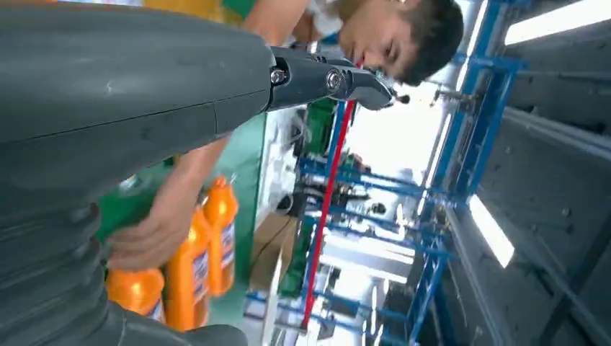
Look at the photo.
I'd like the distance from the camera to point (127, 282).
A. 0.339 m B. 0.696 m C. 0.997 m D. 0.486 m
A. 0.339 m
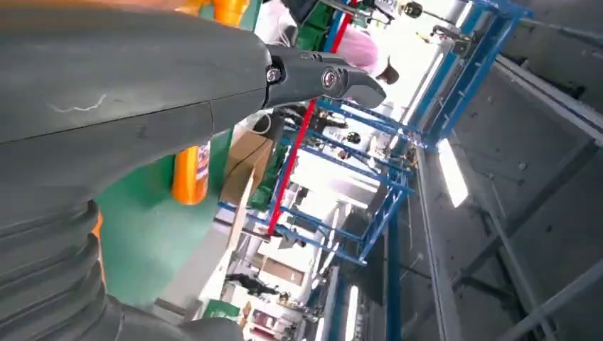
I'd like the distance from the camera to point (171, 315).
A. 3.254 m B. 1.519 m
B. 1.519 m
